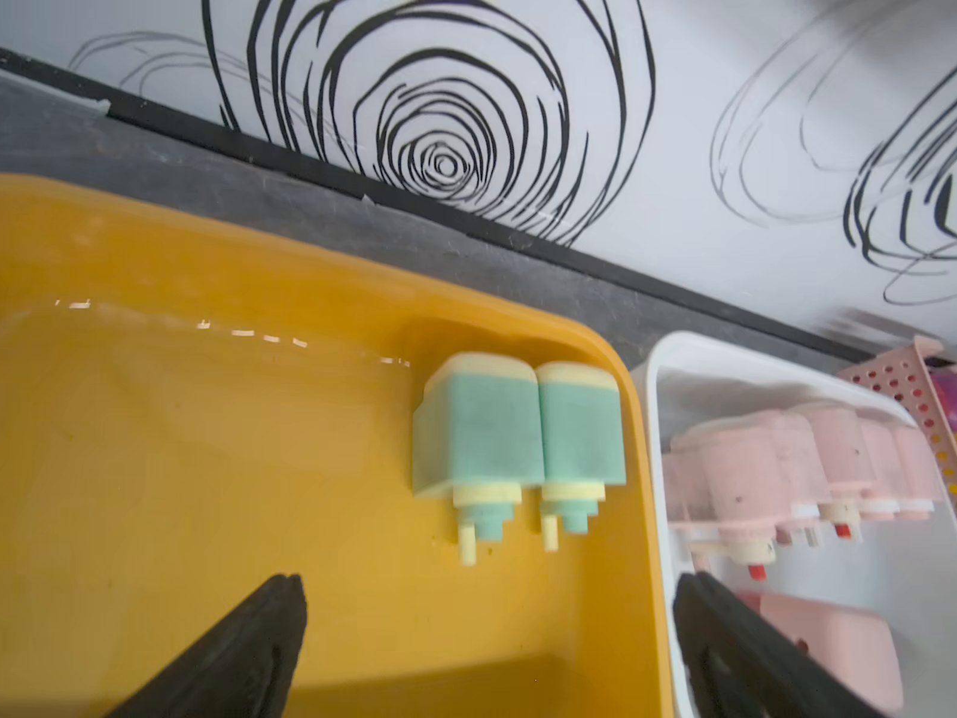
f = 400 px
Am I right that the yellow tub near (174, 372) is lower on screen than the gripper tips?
No.
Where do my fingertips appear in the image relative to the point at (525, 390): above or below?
The fingertips appear below the point at (525, 390) in the image.
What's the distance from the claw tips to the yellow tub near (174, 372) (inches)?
About 8.4 inches from the yellow tub.
